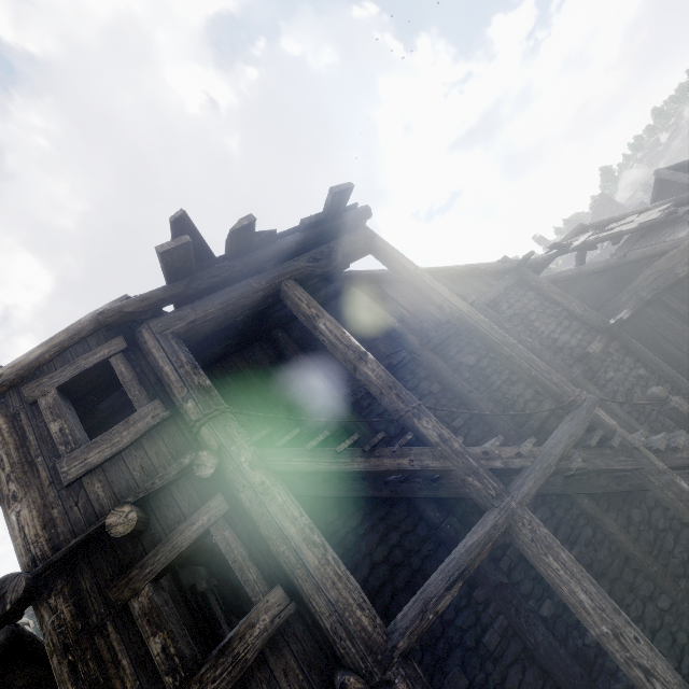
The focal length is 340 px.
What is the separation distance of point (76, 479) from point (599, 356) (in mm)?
11118

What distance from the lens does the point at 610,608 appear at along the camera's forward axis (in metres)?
3.95

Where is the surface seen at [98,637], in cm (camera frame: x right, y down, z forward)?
(-245, 292, 343)

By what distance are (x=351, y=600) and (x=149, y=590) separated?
2142mm

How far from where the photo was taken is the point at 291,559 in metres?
3.83

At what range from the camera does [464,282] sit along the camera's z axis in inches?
394

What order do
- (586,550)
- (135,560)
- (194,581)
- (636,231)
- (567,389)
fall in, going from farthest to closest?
(636,231), (194,581), (586,550), (567,389), (135,560)

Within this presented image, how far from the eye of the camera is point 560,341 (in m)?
9.03

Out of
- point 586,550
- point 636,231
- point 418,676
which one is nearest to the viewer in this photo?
point 418,676

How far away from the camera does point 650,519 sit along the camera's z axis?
6.88 metres

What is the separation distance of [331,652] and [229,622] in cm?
770

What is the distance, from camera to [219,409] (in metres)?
4.62

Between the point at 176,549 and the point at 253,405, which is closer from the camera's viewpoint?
the point at 176,549

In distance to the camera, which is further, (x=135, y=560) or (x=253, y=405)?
(x=253, y=405)

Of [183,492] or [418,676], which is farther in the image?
[183,492]

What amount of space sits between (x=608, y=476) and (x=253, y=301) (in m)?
7.87

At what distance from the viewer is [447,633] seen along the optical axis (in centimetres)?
546

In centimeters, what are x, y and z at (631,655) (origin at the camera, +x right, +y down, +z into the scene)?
(314, 340, 377)

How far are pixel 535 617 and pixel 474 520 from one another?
1.59 metres

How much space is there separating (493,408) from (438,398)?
124 centimetres

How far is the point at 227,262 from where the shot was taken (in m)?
5.85

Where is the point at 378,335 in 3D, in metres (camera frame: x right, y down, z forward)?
(0.84, -0.23, 8.48)

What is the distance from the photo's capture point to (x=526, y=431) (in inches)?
289
